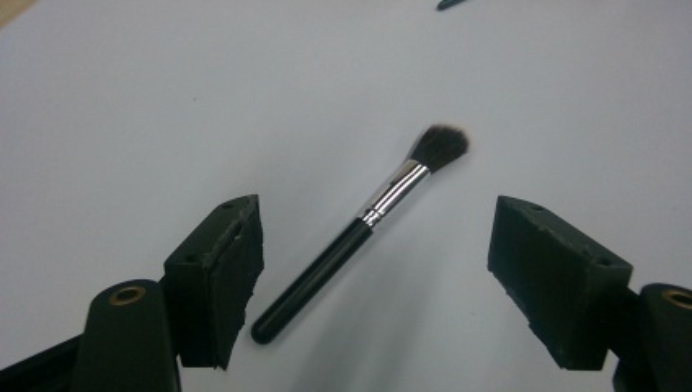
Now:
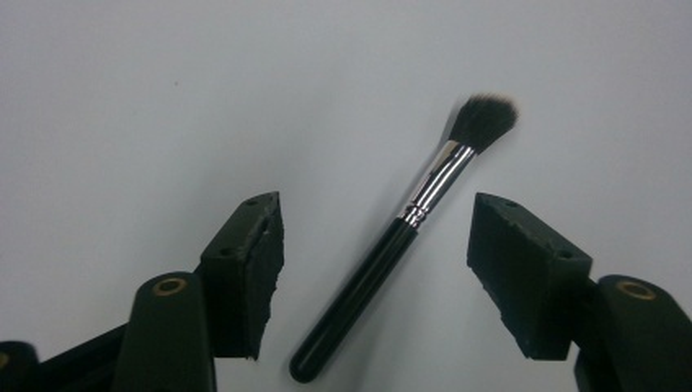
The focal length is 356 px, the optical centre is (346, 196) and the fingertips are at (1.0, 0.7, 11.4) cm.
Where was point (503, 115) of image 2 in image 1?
[456, 141]
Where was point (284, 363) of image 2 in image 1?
[247, 329]
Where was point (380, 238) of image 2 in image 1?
[341, 233]
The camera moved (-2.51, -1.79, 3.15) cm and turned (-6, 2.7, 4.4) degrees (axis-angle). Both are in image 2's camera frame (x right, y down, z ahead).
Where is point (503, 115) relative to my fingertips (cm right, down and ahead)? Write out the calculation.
Same point in image 1: (456, 141)
Lens distortion: small
Without the rotation = (456, 141) rotated by (6, -2.7, -4.4) degrees = (434, 95)
Shift in x = 434 - 503 = -69 px
Pixels from centre = 434 - 346 = 88 px
Depth = (focal length * move right - pixels from centre * move ahead) / shift = (356 * (-2.51) - 88 * 3.15) / (-69) = (-893.56 - 277.2) / (-69) = -1170.76 / (-69) = 17.0 cm
Right of the camera = (x - centre x) * depth / focal length = (503 - 346) * 17.0 / 356 = 7.5 cm
Down from the camera = (y - centre y) * depth / focal length = (115 - 196) * 17.0 / 356 = -3.9 cm
From the fingertips = (right, down, depth) - fingertips = (7.5, -3.9, 17.0) - (1.0, 0.7, 11.4) = (6.5, -4.6, 5.6) cm
Would closing now pinch that exact spot? no
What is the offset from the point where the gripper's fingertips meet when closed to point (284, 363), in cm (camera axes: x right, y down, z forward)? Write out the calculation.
Same point in image 1: (247, 329)
Lens distortion: small
Without the rotation = (247, 329) rotated by (6, -2.7, -4.4) degrees = (241, 297)
Shift in y = 297 - 363 = -66 px
Pixels from centre = 297 - 196 = 101 px
Depth = (focal length * move down - pixels from centre * move ahead) / shift = (356 * (-1.79) - 101 * 3.15) / (-66) = (-637.24 - 318.15) / (-66) = -955.39 / (-66) = 14.5 cm
Right of the camera = (x - centre x) * depth / focal length = (284 - 346) * 14.5 / 356 = -2.5 cm
Down from the camera = (y - centre y) * depth / focal length = (363 - 196) * 14.5 / 356 = 6.8 cm
From the fingertips = (right, down, depth) - fingertips = (-2.5, 6.8, 14.5) - (1.0, 0.7, 11.4) = (-3.5, 6.1, 3.1) cm
Would closing now pinch that exact spot? no
